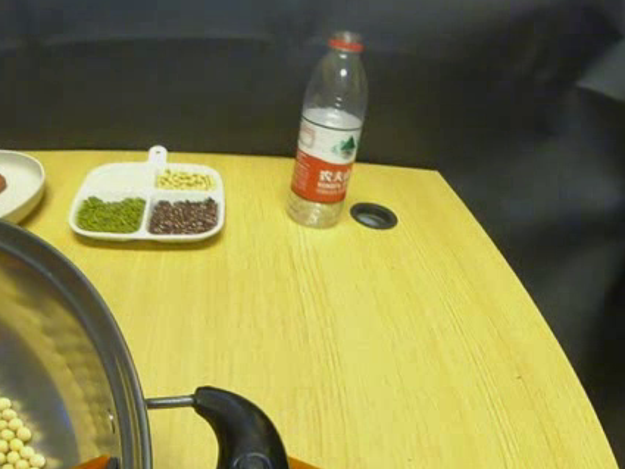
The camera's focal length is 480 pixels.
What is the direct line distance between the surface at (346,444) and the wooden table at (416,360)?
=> 10.8 centimetres
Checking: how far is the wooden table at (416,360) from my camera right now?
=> 36.3 centimetres
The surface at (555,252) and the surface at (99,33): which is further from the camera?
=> The surface at (555,252)
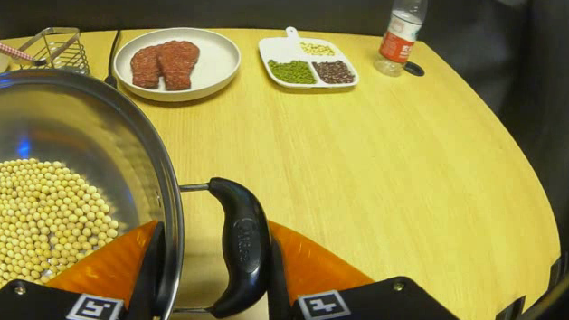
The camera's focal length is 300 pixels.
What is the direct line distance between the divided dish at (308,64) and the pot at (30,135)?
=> 43.2 centimetres
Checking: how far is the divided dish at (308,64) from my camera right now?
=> 47.7 centimetres
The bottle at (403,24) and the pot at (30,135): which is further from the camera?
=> The bottle
